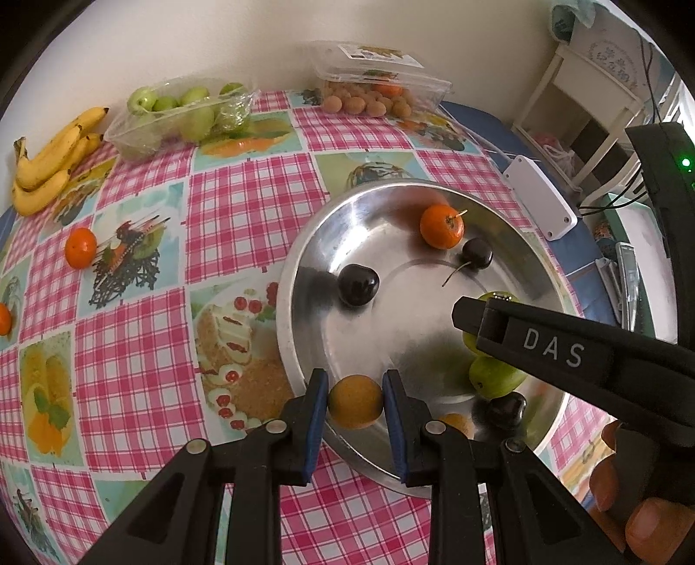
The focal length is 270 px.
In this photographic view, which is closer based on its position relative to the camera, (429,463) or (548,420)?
(429,463)

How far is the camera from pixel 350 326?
177 mm

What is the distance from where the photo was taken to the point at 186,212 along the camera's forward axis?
190mm

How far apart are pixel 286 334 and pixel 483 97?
1.970 ft

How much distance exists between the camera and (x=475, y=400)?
172 millimetres

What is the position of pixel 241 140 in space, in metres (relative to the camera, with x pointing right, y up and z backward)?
(-0.122, 0.182, -0.234)

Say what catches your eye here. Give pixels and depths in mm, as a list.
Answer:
- steel bowl (304, 270): 159 mm
- small round yellow-brown fruit (355, 402): 106 mm

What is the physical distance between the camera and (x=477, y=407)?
0.559 ft

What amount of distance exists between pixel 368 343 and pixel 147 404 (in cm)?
16.0

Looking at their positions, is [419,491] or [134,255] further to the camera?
[134,255]

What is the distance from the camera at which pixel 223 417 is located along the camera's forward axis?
141mm

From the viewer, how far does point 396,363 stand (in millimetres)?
174

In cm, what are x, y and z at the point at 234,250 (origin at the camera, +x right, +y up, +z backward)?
(-8.9, 4.2, -18.5)

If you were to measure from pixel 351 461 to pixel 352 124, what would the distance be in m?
0.340

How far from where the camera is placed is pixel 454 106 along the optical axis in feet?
1.255

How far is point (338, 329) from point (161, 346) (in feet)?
0.411

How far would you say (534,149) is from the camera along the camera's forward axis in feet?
1.315

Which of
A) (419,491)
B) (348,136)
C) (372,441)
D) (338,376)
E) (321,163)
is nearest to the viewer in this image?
(419,491)
